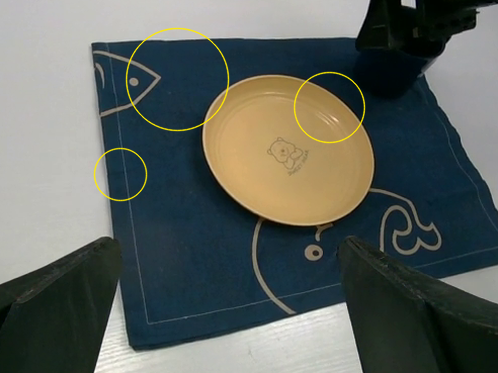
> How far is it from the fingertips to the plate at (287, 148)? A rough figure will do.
roughly 33 cm
